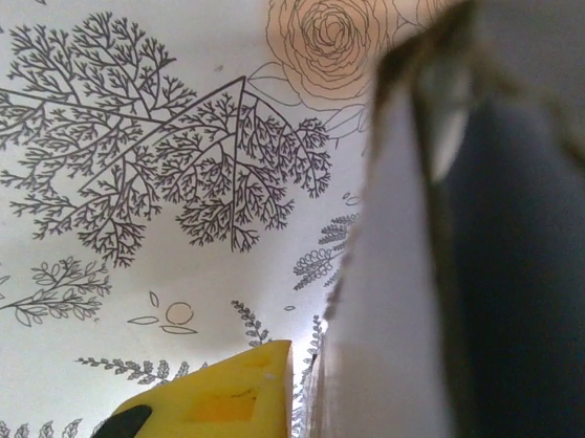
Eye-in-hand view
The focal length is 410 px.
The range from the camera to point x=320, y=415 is 14.3 cm.
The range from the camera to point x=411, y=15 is 11.7 cm.
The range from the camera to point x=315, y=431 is 14.3 cm.
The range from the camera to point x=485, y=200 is 13.9 cm.
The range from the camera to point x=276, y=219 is 12.0 cm.
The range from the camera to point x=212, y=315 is 12.2 cm.
